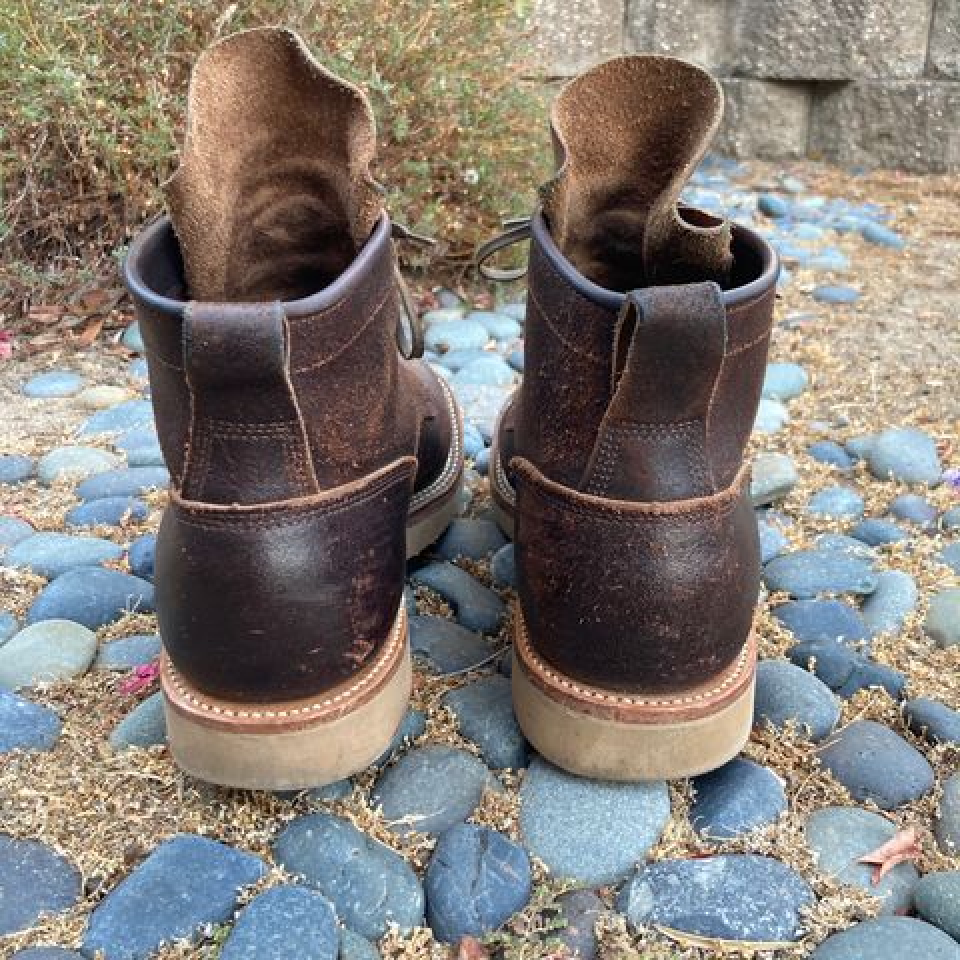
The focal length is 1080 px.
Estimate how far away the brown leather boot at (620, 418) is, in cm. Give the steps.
Opposite edges: (651, 54), (610, 782)
True size ≈ 22.4 cm
Size in pixels = √((651 − 610)² + (782 − 54)²) = 729 px
Depth = focal length × true size / size in pixels = 1080 × 22.4 / 729 = 33.2 cm
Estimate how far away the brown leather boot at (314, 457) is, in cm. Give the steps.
Opposite edges: (257, 28), (329, 786)
True size ≈ 23.0 cm
Size in pixels = √((329 − 257)² + (786 − 28)²) = 761 px
Depth = focal length × true size / size in pixels = 1080 × 23.0 / 761 = 32.6 cm
